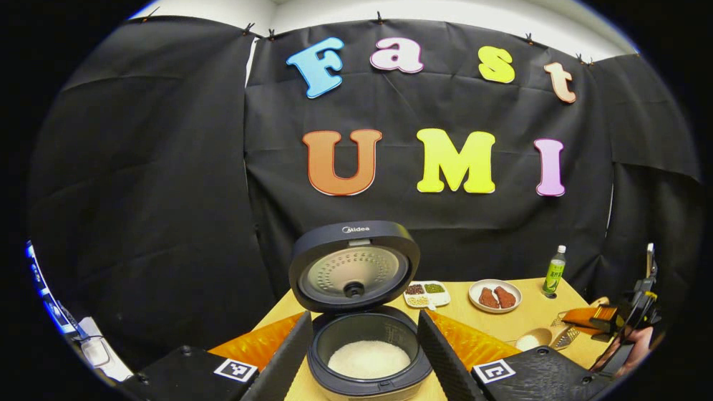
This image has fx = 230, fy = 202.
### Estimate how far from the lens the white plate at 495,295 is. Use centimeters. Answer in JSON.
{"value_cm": 59.9}

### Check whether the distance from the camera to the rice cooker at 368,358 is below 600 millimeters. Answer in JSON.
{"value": true}

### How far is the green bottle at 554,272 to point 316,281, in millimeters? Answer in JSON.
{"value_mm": 746}

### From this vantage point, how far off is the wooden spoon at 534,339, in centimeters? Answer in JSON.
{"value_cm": 33.9}

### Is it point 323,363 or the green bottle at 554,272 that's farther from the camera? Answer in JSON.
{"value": "green bottle at 554,272"}

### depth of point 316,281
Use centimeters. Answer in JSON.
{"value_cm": 36.7}

